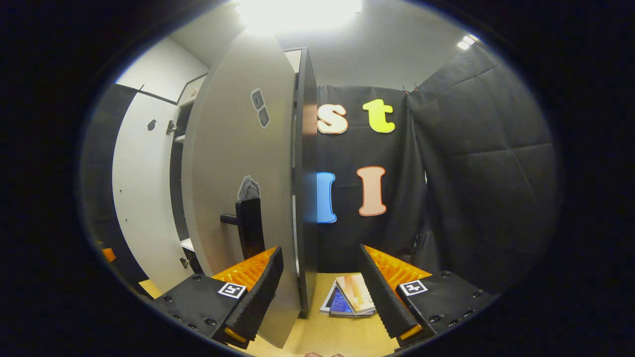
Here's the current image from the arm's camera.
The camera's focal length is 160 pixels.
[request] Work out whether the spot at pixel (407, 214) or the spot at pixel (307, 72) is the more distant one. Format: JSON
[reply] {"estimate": "spot at pixel (407, 214)"}
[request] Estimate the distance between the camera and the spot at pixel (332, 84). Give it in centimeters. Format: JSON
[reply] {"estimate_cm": 87.5}
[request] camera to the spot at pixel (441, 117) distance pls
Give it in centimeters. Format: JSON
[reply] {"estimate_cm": 52.7}
